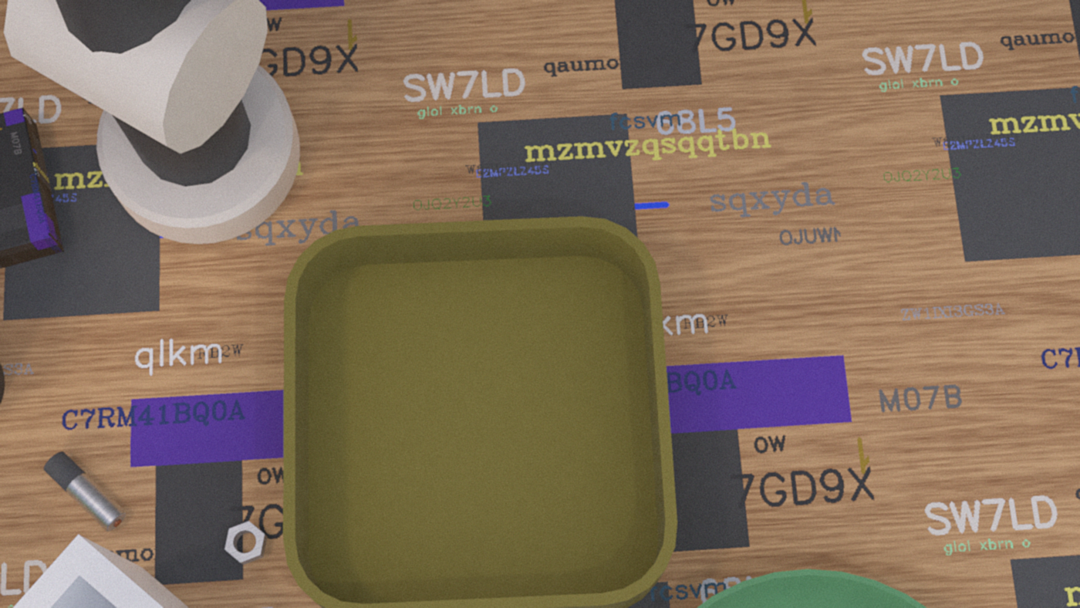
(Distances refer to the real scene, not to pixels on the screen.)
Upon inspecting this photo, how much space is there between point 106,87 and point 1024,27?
538mm

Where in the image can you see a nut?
(235,536)

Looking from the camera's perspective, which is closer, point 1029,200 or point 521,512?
point 521,512

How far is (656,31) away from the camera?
0.924 meters

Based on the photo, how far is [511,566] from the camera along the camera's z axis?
0.829 m

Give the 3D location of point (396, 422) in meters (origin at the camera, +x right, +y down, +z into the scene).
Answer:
(-0.079, 0.065, 0.852)

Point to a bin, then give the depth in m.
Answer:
[477, 417], 0.853 m

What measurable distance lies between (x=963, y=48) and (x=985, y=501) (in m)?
0.271

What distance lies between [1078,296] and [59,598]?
57.0 centimetres

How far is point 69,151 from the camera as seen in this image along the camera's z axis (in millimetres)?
901

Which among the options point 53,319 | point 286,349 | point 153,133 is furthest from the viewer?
point 53,319

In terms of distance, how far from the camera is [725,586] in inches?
32.64

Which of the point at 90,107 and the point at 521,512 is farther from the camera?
the point at 90,107

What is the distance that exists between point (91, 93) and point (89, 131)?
182 mm

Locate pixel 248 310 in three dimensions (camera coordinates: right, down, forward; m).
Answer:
(-0.165, 0.004, 0.873)

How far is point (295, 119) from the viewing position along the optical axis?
2.977 feet

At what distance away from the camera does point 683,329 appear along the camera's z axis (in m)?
0.871

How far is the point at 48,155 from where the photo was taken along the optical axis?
900 millimetres

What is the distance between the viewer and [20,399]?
858mm
